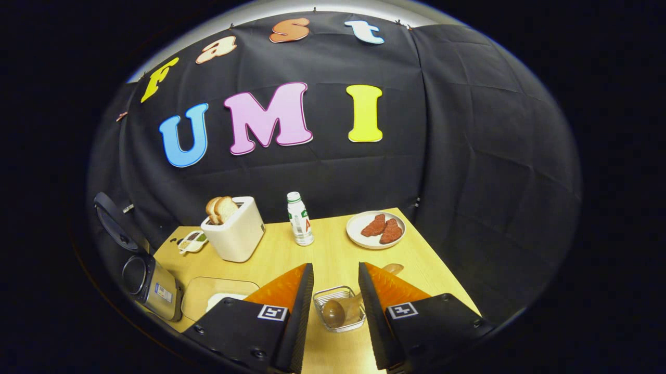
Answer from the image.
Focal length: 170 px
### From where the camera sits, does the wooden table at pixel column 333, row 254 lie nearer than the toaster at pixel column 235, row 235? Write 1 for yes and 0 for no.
0

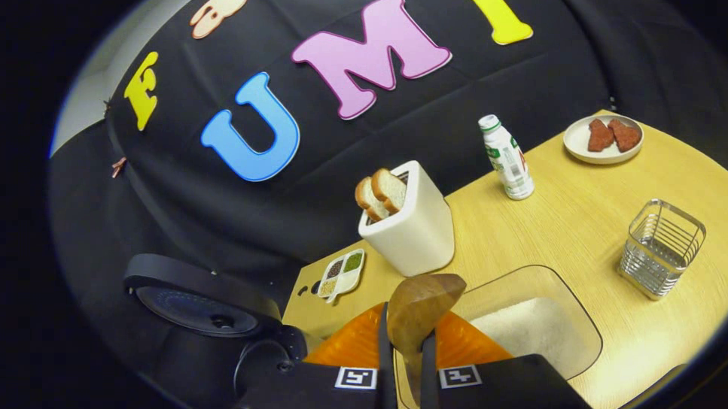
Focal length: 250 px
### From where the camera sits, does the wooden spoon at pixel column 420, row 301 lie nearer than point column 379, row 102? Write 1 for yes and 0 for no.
1

